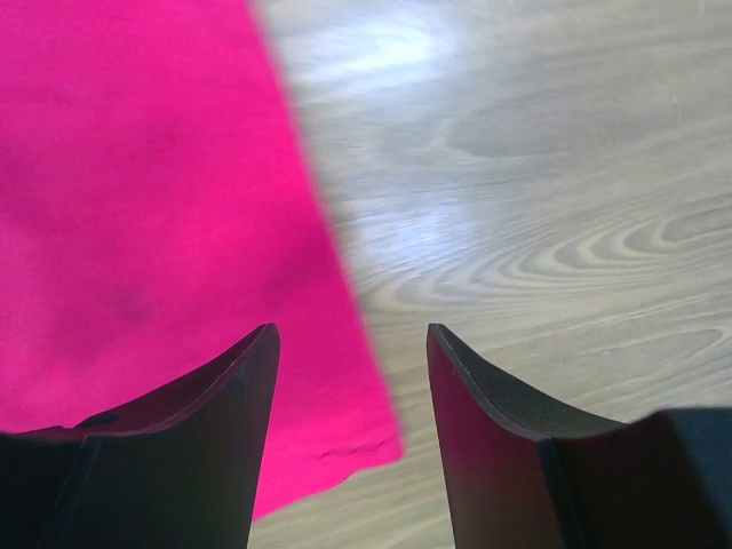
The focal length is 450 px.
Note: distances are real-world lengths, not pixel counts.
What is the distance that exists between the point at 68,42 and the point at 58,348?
122 mm

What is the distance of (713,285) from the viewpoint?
26.2 centimetres

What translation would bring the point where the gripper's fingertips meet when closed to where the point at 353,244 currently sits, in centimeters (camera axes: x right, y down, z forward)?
(-0.1, -3.5, 5.9)

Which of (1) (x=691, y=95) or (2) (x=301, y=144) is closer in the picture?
(2) (x=301, y=144)

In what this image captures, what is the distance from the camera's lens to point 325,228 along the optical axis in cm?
20.2

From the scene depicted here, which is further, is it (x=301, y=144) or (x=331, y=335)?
(x=331, y=335)

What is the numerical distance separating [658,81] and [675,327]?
0.469ft

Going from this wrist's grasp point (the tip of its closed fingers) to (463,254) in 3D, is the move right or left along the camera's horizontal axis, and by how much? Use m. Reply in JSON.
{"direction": "right", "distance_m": 0.053}

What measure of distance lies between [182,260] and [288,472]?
127 mm

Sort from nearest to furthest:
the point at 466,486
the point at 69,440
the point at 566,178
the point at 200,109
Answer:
the point at 69,440 → the point at 466,486 → the point at 200,109 → the point at 566,178

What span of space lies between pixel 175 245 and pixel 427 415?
157 millimetres

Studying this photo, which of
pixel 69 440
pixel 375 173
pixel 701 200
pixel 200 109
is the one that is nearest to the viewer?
pixel 69 440

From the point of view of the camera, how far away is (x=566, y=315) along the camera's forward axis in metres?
0.246

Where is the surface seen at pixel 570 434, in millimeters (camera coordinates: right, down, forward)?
(28, 22, 62)

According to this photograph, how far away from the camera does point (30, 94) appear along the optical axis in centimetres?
16.1

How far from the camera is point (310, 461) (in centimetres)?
23.9

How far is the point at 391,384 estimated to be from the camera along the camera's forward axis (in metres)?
0.237

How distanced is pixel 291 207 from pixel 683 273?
22.4cm

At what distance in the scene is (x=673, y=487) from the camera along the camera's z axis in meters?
0.035

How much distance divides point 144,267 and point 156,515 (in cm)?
14.3

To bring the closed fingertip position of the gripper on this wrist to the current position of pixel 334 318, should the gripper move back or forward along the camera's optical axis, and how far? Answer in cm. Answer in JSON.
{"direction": "forward", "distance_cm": 6.8}

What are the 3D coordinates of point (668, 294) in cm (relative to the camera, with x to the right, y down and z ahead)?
(17.3, 1.0, 25.7)

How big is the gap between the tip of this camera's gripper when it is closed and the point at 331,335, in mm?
71

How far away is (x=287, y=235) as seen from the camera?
199 millimetres

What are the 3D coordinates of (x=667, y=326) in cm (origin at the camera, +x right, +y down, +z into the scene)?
(17.8, 3.0, 26.5)

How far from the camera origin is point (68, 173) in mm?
172
